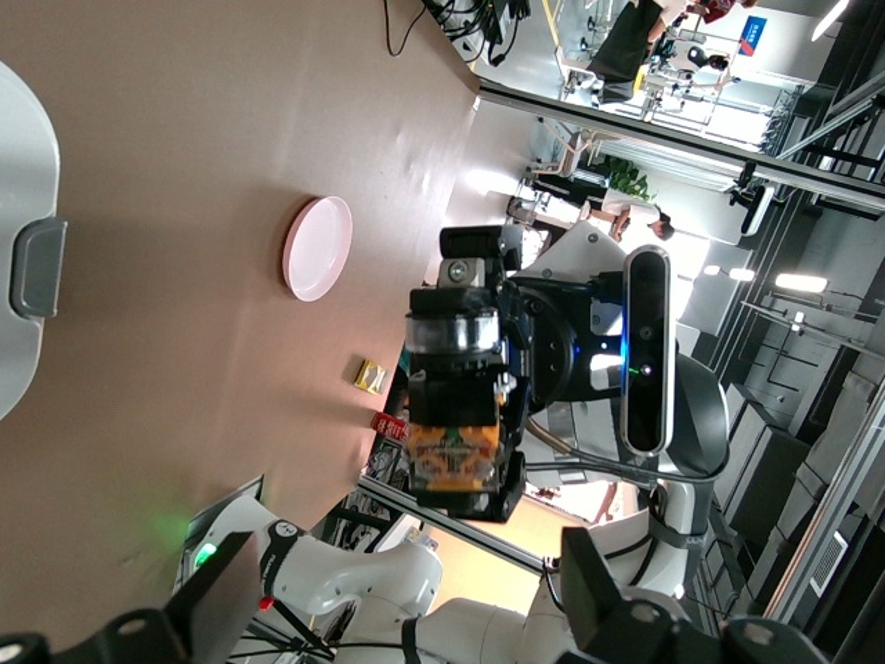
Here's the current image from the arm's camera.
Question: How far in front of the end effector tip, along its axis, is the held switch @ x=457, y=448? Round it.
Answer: 5 centimeters

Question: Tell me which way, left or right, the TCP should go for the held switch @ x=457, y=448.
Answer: right

